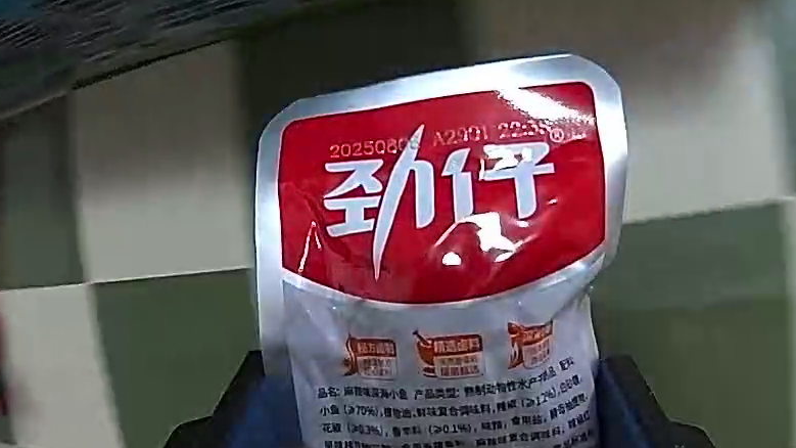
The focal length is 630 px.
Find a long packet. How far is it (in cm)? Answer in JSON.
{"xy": [439, 221], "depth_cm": 10.2}
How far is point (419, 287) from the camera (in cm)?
10.1
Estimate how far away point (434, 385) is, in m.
0.101
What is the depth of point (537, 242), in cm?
10.1
